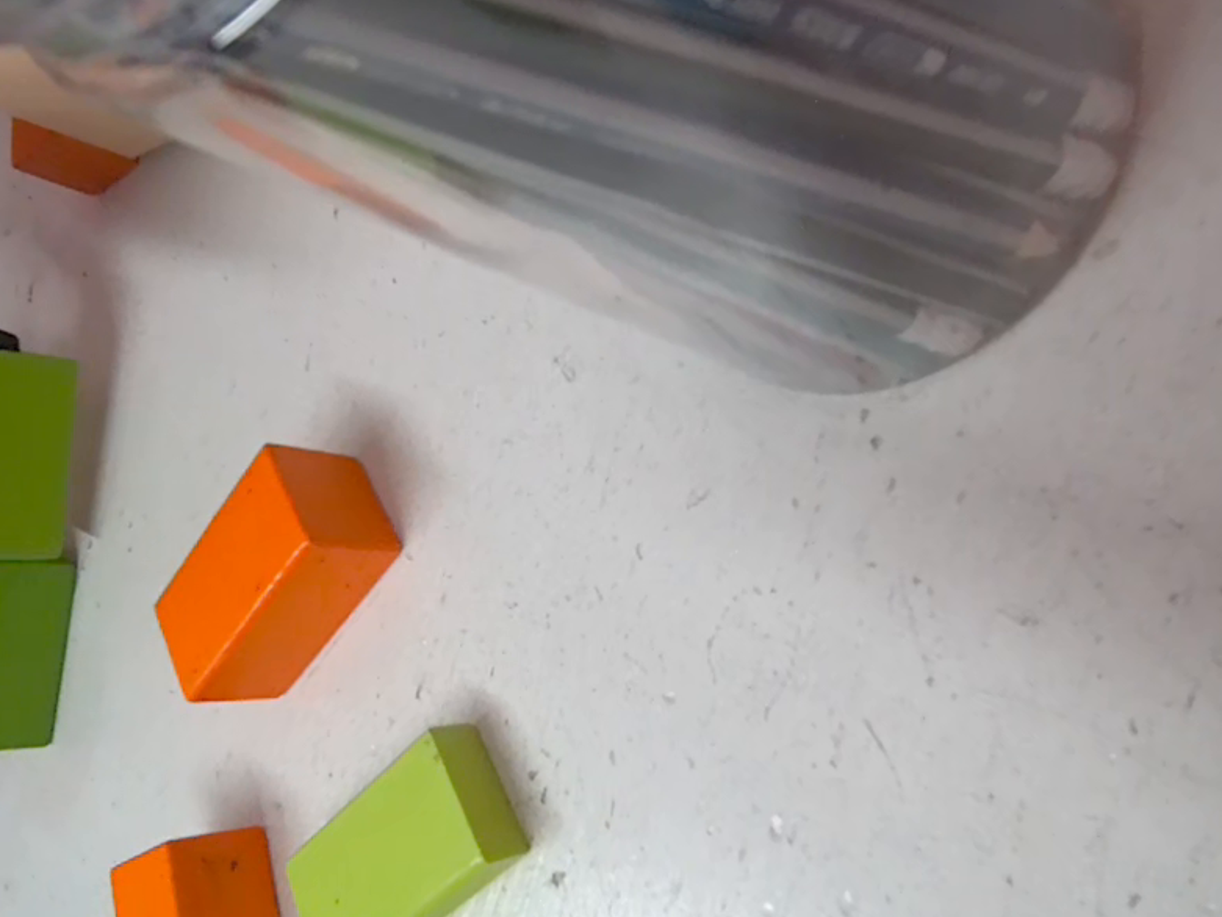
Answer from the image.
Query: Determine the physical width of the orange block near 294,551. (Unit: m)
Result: 0.038 m
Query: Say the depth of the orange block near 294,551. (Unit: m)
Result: 0.238 m
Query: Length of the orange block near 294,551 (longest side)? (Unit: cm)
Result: 6.8 cm
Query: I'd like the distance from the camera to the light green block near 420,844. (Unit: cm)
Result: 22.7 cm
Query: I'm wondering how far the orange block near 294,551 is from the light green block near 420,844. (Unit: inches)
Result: 2.6 in
